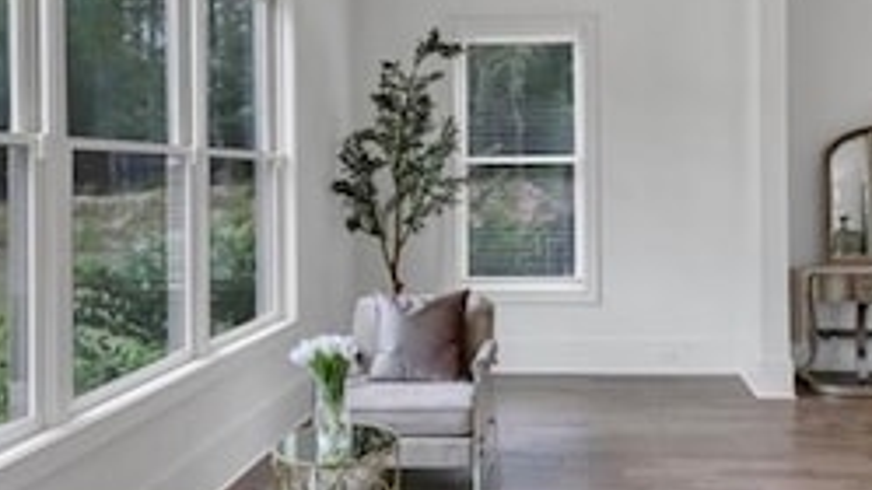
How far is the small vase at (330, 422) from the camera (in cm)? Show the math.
Edge pixels: (329, 390), (334, 464)
Actual span ≈ 25.0 cm
Span in pixels = √((334 − 329)² + (464 − 390)²) = 74 px
Focal length ≈ 960 px
Distance from the camera = focal length × actual span ÷ span in pixels = 960 × 25.0 ÷ 74 = 324.3 cm
